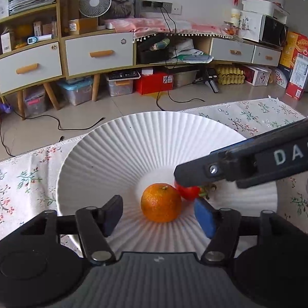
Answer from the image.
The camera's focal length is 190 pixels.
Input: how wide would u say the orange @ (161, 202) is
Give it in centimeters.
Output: 3.5cm
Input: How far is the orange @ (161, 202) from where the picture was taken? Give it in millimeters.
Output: 153mm
